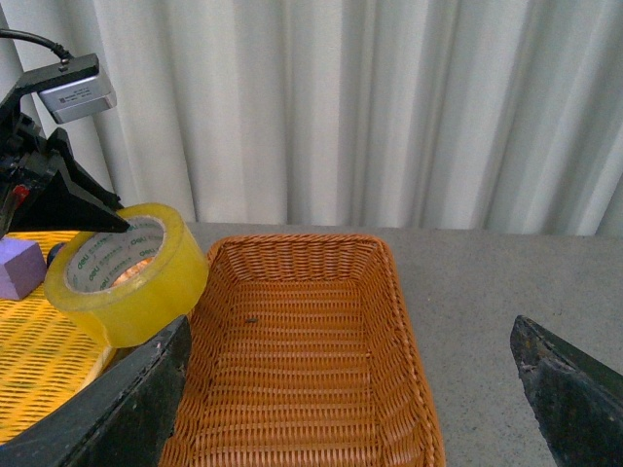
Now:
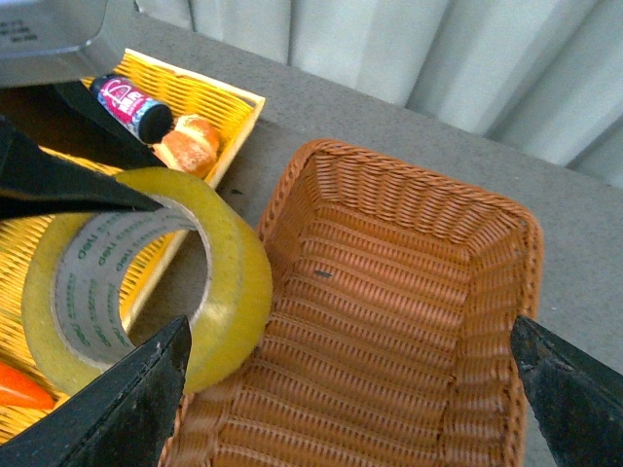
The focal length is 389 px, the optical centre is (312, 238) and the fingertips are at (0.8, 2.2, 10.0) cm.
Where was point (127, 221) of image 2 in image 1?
[106, 248]
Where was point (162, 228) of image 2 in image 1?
[128, 259]
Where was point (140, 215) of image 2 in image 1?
[116, 241]
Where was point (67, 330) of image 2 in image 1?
[76, 291]
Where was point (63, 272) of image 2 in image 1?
[70, 271]
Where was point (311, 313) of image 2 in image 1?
[249, 345]
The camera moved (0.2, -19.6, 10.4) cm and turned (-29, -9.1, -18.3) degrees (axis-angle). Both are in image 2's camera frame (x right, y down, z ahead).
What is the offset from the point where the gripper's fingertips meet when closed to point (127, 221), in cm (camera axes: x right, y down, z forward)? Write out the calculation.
Match in image 1: (106, 248)
Lens distortion: small
Without the rotation = (106, 248) rotated by (29, 9.1, 18.3) degrees = (194, -21)
Shift in y = -21 − 221 = -242 px
Pixels from centre = -21 − 238 = -259 px
Depth = (focal length × move down − pixels from centre × move ahead) ÷ shift = (389 × (-19.6) − (-259) × 10.4) ÷ (-242) = (-7624.4 − (-2693.6)) ÷ (-242) = -4930.8 ÷ (-242) = 20.4 cm
Right of the camera = (x − centre x) × depth ÷ focal length = (127 − 312) × 20.4 ÷ 389 = -9.7 cm
Down from the camera = (y − centre y) × depth ÷ focal length = (221 − 238) × 20.4 ÷ 389 = -0.9 cm
Offset = (right, down, depth) − fingertips = (-9.7, -0.9, 20.4) − (0.8, 2.2, 10.0) = (-10.5, -3.1, 10.4) cm
Between the fingers? no
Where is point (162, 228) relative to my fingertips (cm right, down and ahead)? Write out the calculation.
Match in image 1: (128, 259)
Lens distortion: small
Without the rotation = (128, 259) rotated by (29, 9.1, 18.3) degrees = (215, 0)
Shift in y = 0 − 228 = -228 px
Pixels from centre = 0 − 238 = -238 px
Depth = (focal length × move down − pixels from centre × move ahead) ÷ shift = (389 × (-19.6) − (-238) × 10.4) ÷ (-228) = (-7624.4 − (-2475.2)) ÷ (-228) = -5149.2 ÷ (-228) = 22.6 cm
Right of the camera = (x − centre x) × depth ÷ focal length = (162 − 312) × 22.6 ÷ 389 = -8.7 cm
Down from the camera = (y − centre y) × depth ÷ focal length = (228 − 238) × 22.6 ÷ 389 = -0.6 cm
Offset = (right, down, depth) − fingertips = (-8.7, -0.6, 22.6) − (0.8, 2.2, 10.0) = (-9.5, -2.8, 12.6) cm
Between the fingers? no
